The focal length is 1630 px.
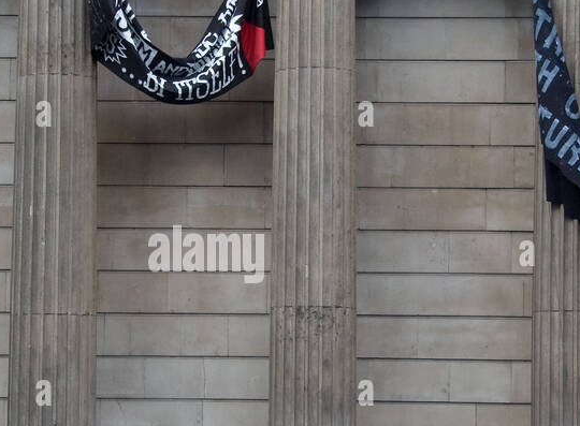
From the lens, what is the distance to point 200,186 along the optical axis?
22.0m

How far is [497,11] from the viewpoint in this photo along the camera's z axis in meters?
22.3

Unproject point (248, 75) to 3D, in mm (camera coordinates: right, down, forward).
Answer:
(-537, -1771, 21180)

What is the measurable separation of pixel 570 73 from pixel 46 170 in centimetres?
671

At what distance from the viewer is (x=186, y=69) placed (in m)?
21.1

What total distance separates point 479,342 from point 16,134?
6.71 metres

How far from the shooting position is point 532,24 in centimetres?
2223

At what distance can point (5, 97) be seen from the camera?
21986 millimetres

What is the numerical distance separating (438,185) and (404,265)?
1.18m

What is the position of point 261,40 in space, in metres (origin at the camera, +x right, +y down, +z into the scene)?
(-0.37, -2.23, 21.28)

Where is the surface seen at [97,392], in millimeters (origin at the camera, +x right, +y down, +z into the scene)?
(-2559, 2380, 21485)

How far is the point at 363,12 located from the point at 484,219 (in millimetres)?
3234

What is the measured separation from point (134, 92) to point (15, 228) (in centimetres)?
276

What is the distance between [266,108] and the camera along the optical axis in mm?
22143

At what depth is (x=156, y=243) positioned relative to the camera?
71.9ft

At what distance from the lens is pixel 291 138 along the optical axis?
68.0 ft

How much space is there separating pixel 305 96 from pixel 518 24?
3.41 m

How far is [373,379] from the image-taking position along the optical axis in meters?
21.7
